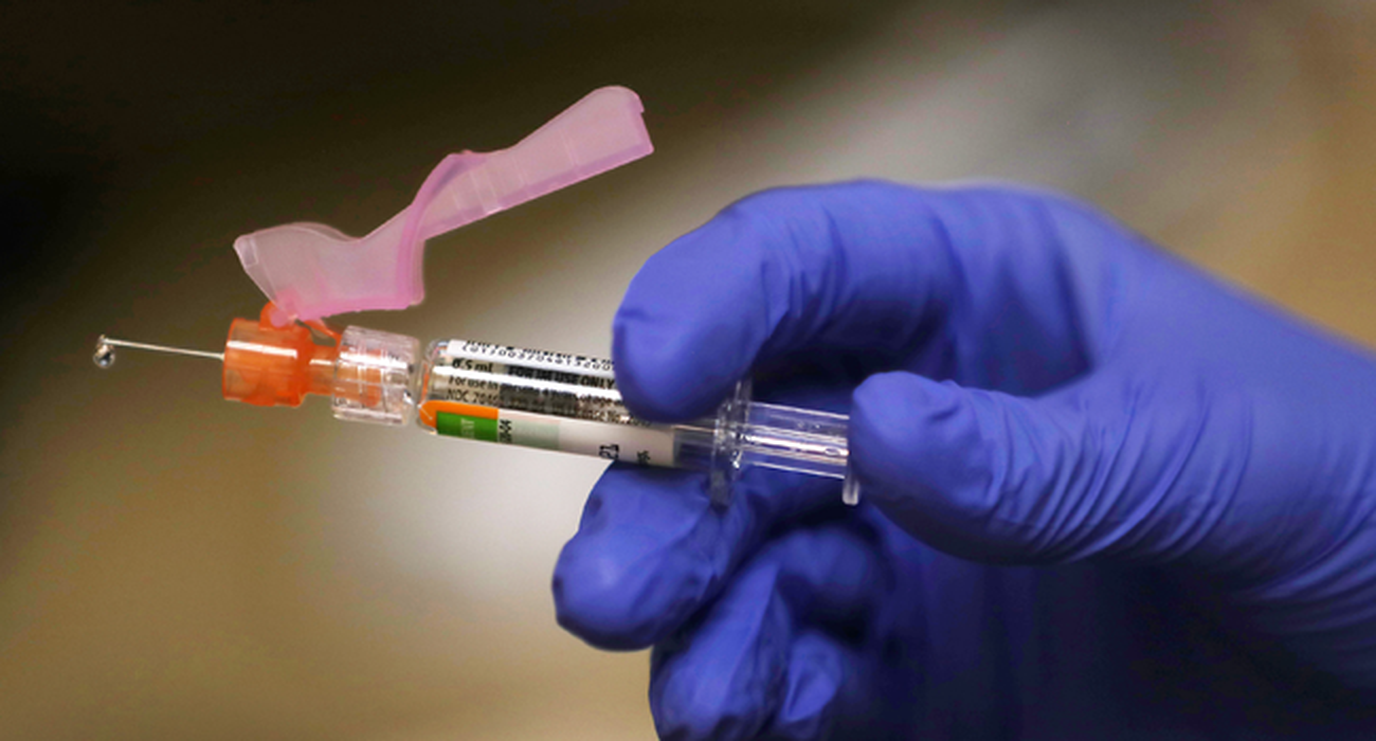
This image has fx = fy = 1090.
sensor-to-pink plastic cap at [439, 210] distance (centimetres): 14
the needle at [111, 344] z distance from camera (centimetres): 15
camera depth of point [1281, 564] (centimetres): 13
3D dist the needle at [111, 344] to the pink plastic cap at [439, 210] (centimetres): 5
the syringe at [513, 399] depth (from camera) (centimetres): 14
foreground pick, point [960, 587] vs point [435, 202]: point [435, 202]
